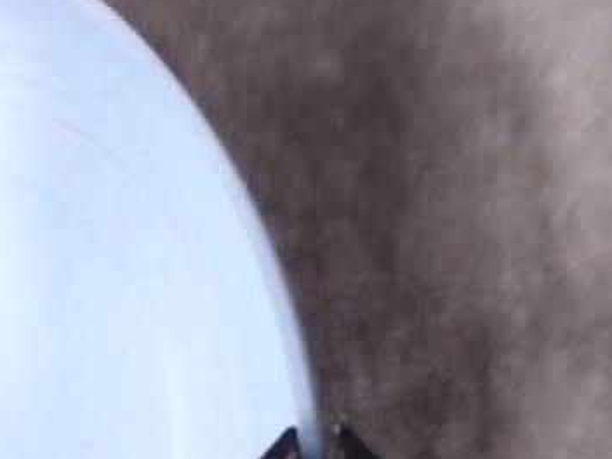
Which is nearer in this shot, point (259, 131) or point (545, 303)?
point (545, 303)

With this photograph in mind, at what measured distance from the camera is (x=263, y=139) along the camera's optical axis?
0.212 m

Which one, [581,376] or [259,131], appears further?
[259,131]

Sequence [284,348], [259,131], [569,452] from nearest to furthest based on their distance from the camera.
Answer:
[284,348], [569,452], [259,131]

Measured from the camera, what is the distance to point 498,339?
0.166 metres

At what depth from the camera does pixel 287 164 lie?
0.677 ft

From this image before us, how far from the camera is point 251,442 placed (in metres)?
0.151

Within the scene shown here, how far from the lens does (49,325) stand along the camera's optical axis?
177 mm

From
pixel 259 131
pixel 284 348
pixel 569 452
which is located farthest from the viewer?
pixel 259 131

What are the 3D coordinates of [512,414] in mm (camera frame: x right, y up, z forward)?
(43, -39, 162)

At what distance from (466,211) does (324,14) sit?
0.066 meters

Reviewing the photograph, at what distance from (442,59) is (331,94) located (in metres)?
0.031

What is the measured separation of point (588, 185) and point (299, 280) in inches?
2.94

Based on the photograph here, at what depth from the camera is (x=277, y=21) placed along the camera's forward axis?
21.3 centimetres

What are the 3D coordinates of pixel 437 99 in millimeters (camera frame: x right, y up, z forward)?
(30, 29, 181)

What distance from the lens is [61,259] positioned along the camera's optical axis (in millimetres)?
175

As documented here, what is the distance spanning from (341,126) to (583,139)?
60 mm

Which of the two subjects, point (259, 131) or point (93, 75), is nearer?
point (93, 75)

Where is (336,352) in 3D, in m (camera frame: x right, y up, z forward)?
(0.007, -0.030, 0.190)

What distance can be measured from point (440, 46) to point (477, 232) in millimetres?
44

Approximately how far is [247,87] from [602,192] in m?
0.101

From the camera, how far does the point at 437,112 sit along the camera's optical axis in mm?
181

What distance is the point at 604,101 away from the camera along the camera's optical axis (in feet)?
0.519
